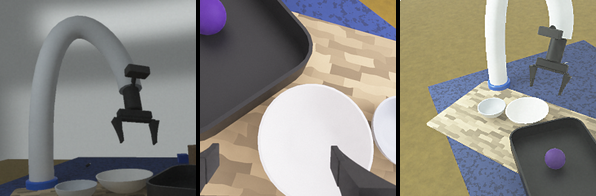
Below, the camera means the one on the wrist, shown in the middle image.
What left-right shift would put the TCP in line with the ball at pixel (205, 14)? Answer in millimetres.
99 mm to the left, approximately.
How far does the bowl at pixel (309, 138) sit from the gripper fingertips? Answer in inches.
About 4.9 in straight-line.
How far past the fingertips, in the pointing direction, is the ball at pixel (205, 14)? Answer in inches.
About 4.8 in.
